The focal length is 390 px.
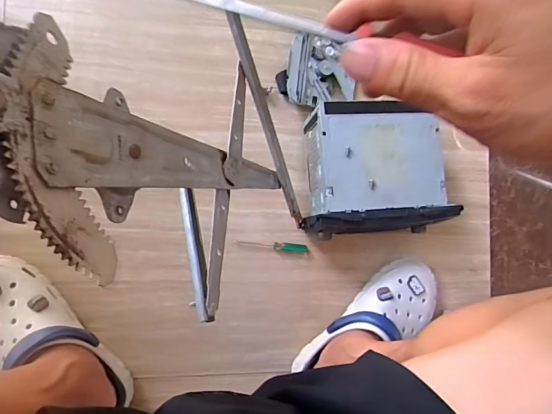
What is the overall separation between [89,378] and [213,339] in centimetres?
17.8

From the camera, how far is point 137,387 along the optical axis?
0.579 metres

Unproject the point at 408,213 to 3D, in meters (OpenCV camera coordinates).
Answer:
(0.180, 0.008, 0.538)

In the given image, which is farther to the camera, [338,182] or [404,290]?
[404,290]

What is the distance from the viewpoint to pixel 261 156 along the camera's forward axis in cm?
62.3

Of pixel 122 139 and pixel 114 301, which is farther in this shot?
pixel 114 301

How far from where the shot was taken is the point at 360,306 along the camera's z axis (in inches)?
23.49

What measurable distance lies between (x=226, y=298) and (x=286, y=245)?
0.412ft

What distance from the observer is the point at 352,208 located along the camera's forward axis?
0.533 m

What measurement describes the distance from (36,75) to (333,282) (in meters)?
0.507

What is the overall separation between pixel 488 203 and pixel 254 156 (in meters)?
0.383

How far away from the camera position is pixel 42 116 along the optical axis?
233mm

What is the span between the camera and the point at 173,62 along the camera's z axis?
0.628m

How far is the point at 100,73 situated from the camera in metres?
0.612

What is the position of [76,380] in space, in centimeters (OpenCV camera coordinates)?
(-24.1, 21.0, 47.7)

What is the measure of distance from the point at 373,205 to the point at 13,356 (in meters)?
0.483

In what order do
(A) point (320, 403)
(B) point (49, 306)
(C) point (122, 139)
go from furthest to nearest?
(B) point (49, 306) → (A) point (320, 403) → (C) point (122, 139)

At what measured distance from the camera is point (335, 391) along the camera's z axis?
0.372m

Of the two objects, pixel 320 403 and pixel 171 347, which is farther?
pixel 171 347

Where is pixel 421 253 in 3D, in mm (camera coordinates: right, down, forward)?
(249, 80, 677)

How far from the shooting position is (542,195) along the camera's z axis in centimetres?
65.2

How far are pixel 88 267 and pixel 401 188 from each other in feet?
1.378

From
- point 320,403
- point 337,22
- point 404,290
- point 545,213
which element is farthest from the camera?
point 545,213
